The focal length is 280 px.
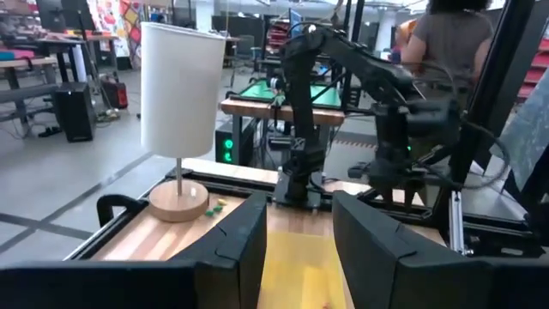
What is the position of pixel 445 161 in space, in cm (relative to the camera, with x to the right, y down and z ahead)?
(39.4, 1.2, 64.1)

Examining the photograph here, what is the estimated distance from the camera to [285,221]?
2.247ft

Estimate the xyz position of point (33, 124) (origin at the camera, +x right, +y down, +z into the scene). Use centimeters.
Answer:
(-300.2, -40.4, 338.8)

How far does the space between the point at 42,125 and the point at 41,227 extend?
7.233ft

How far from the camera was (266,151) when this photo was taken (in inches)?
110.93

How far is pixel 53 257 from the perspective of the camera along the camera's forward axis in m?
1.619

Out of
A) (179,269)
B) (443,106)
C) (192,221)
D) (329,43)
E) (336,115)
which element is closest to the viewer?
(179,269)

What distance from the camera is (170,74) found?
0.499m

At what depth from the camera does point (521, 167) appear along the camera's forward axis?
7.590 feet

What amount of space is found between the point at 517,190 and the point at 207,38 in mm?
2961

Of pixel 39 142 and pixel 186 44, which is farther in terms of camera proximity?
pixel 39 142

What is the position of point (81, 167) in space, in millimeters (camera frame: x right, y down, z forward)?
(-1882, 106, 2652)

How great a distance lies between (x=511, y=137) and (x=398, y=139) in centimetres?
284.6

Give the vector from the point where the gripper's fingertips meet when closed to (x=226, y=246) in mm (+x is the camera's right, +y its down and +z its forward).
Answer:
(-21, 1, -47)

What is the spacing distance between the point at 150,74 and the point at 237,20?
5.444m

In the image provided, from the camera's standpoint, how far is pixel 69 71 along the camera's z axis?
371.4 cm

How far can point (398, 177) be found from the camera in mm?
487

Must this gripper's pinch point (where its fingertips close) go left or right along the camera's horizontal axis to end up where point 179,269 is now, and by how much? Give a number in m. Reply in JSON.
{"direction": "left", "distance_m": 0.022}

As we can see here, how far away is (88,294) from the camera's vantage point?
0.035 metres

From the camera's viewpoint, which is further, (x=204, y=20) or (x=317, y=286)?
(x=204, y=20)

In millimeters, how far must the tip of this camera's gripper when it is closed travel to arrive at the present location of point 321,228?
590

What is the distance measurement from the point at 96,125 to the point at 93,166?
1327 mm

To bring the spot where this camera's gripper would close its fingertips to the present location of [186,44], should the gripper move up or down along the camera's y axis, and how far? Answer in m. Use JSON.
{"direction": "up", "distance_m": 0.215}

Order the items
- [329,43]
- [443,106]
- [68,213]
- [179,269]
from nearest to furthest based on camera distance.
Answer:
[179,269] < [443,106] < [329,43] < [68,213]

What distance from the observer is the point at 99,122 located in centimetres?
383.3

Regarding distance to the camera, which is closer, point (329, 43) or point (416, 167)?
point (416, 167)

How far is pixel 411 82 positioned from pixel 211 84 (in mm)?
371
